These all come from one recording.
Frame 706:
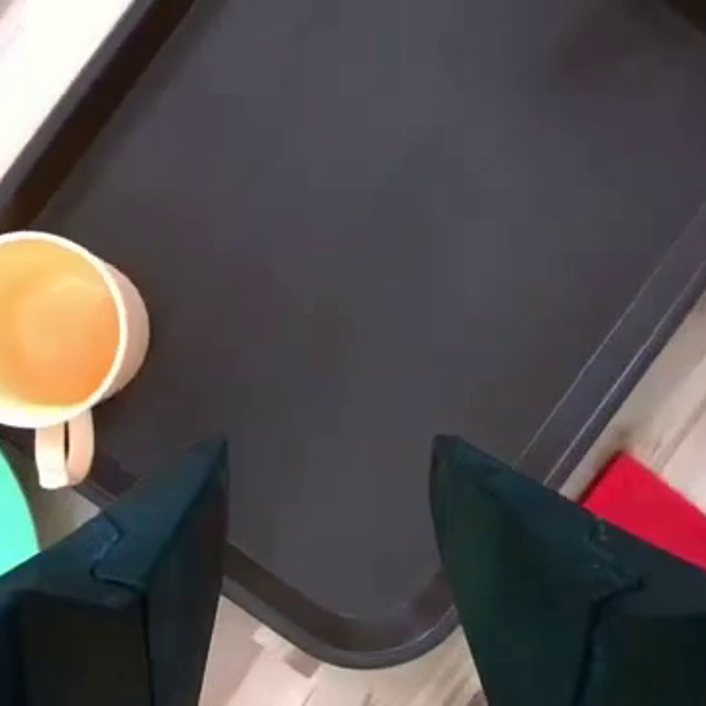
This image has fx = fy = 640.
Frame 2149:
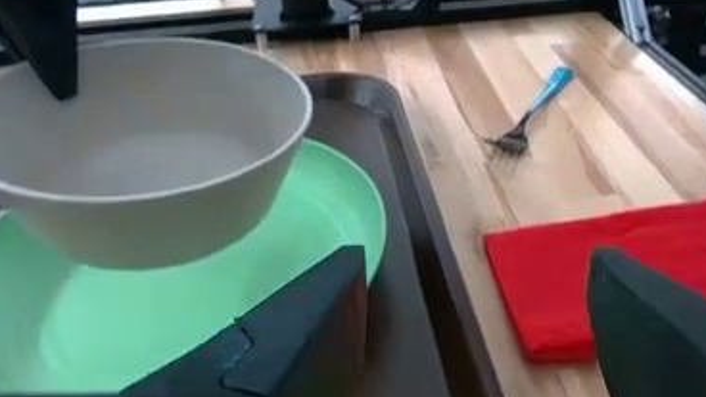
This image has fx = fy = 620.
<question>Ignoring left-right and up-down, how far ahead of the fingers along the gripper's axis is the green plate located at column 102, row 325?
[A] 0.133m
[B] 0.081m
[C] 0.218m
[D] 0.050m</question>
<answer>C</answer>
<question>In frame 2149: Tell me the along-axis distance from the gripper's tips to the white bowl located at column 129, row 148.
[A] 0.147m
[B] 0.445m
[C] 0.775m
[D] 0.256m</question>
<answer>D</answer>
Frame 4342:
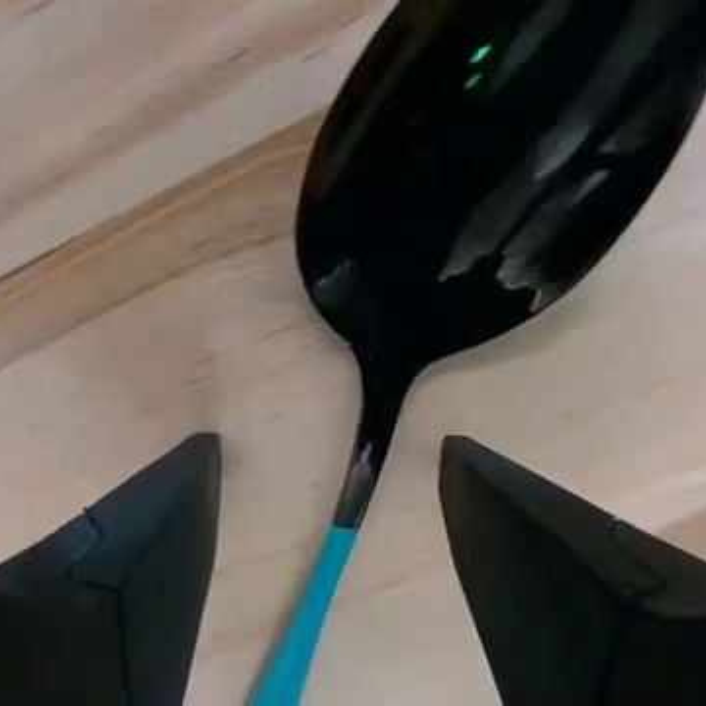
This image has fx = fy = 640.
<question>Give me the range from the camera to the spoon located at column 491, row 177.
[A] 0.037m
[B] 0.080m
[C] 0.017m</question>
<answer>B</answer>
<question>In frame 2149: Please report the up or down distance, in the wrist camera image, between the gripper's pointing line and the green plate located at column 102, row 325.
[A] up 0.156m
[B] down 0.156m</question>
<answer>B</answer>
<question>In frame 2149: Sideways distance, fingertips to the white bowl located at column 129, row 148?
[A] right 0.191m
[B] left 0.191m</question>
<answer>B</answer>
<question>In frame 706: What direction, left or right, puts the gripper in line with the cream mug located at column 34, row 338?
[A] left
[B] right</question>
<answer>A</answer>
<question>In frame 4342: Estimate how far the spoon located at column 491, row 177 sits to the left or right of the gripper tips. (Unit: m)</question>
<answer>right 0.017m</answer>
